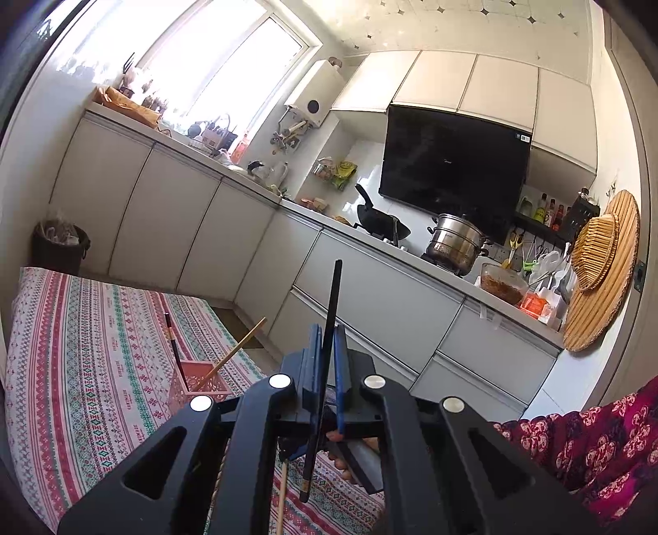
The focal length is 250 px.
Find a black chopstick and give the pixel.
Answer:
[332, 305]

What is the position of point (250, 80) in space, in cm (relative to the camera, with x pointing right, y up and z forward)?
(-60.2, 147.0, 148.3)

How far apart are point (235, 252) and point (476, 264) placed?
135.8 centimetres

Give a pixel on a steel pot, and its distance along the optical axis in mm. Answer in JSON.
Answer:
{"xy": [455, 243], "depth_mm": 1050}

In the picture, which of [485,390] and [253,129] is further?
[253,129]

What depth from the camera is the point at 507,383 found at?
64.3cm

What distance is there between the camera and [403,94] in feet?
4.24

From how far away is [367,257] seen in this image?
1.05 metres

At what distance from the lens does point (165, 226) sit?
39.55 inches

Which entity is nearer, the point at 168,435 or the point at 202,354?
the point at 168,435

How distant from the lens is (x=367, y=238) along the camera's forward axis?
41.38 inches

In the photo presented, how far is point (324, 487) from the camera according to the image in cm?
31.6

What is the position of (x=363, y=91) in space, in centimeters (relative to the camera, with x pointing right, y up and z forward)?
(25.1, 128.2, 147.8)

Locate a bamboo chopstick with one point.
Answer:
(243, 342)

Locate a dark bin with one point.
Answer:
[60,247]

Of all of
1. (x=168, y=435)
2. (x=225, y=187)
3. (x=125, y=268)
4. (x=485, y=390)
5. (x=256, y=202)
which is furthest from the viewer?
(x=256, y=202)

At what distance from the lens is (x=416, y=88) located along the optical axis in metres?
1.24

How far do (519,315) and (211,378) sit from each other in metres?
0.87

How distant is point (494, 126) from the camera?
3.161ft

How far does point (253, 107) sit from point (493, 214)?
184.6cm

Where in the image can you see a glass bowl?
[504, 284]

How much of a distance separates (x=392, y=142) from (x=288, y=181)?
0.84 m

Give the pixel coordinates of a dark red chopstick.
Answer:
(173, 342)
